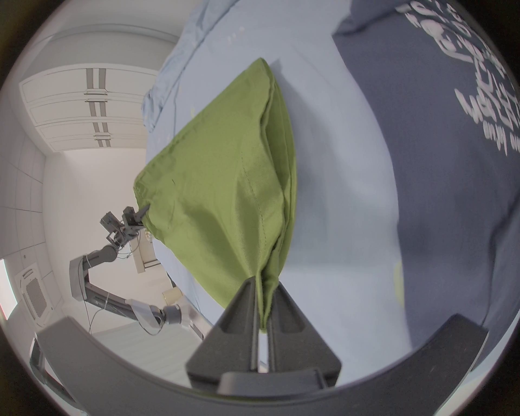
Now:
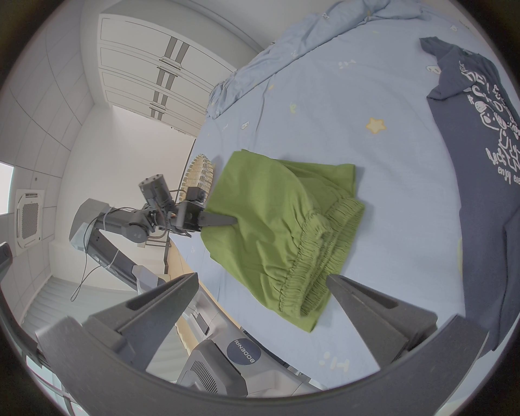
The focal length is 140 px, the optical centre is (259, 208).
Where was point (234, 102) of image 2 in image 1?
[160, 111]
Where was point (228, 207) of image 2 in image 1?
moved
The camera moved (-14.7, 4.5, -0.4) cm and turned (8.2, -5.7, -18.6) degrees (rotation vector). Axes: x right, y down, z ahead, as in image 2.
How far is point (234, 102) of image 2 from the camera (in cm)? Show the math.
In image 1: (160, 111)
Lens distortion: too large to triangulate
Depth by eye ~ 68.4 cm
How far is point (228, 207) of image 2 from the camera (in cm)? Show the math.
In image 1: it moved, so can't triangulate
Depth by eye ~ 25.5 cm
